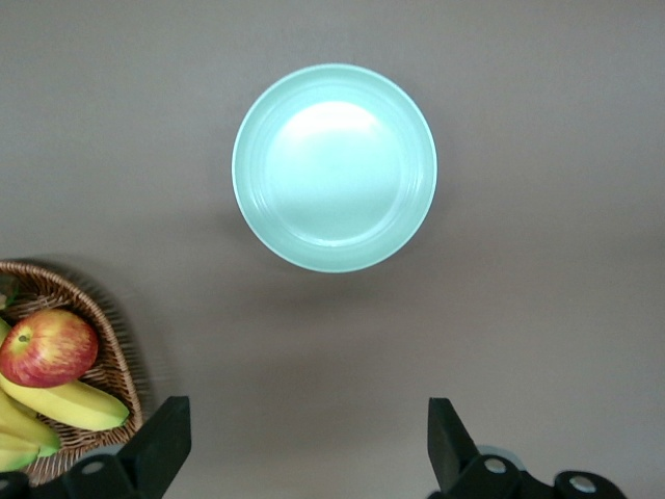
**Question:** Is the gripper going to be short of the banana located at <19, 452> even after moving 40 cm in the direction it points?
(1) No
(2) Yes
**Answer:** 1

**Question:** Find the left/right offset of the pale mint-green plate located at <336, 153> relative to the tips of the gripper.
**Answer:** 1.0 cm right.

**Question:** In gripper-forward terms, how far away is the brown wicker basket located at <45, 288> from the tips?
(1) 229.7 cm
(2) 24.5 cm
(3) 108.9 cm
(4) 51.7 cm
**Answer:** 2

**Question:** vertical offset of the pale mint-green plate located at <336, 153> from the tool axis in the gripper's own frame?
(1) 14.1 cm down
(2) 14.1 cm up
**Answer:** 2

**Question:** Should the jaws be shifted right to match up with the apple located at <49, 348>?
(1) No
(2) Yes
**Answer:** 1

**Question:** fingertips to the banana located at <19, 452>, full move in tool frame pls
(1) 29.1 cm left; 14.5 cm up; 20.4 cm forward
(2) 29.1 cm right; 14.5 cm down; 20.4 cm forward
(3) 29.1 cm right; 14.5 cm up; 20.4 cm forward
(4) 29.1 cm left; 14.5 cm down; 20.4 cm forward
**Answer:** 4

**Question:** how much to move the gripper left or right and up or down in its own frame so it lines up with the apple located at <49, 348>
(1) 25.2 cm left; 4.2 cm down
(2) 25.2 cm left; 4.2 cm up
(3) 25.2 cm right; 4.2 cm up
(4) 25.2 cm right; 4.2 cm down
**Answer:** 1

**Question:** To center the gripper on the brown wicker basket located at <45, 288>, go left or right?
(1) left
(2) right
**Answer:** 1

